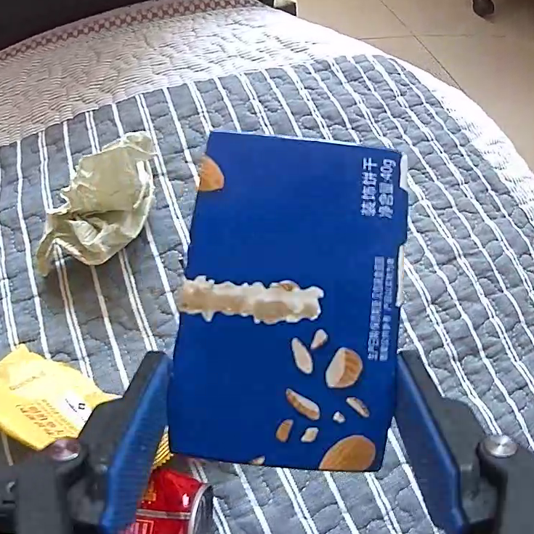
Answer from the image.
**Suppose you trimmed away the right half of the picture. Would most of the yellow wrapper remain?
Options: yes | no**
yes

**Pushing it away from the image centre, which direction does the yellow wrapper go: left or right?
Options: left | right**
left

